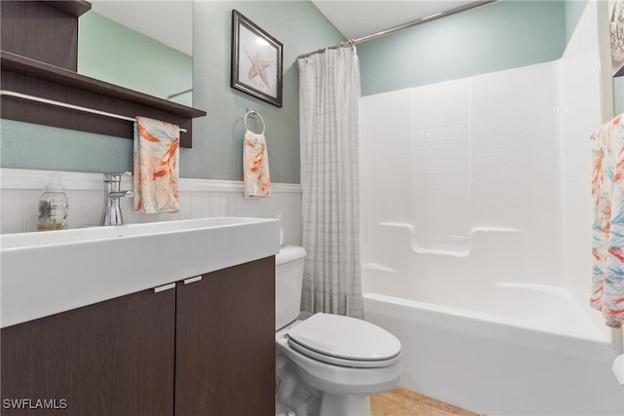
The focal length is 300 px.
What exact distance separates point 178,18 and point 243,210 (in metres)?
0.90

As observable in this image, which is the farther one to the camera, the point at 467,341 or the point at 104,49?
the point at 467,341

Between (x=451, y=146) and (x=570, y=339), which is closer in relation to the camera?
(x=570, y=339)

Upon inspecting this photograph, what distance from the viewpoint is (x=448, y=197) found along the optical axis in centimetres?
221

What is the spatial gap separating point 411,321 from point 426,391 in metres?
0.37

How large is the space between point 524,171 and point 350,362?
1.73 metres

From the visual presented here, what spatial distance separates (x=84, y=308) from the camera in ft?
1.90

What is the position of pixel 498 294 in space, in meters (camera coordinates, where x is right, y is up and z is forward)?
(1.24, -0.58, 2.00)

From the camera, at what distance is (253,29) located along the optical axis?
1.66 m

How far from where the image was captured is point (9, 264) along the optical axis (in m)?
0.46

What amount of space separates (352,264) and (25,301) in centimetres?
142

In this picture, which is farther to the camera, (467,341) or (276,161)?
(276,161)

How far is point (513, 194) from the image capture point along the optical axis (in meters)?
2.01

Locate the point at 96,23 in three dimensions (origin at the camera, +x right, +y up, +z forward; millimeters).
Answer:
(-720, 615, 1006)

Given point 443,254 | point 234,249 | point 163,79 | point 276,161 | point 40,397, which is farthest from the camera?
point 443,254

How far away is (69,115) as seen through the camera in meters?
0.95

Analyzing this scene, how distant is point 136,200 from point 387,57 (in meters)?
2.30

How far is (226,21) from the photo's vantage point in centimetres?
152

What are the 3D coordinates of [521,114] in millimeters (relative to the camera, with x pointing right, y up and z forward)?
(1385, 620, 1996)

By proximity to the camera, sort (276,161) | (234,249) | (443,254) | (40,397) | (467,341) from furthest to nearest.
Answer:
1. (443,254)
2. (276,161)
3. (467,341)
4. (234,249)
5. (40,397)

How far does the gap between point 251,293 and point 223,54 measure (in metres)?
1.20

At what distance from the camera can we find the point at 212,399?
82cm

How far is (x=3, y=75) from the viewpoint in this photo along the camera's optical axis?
0.80 meters
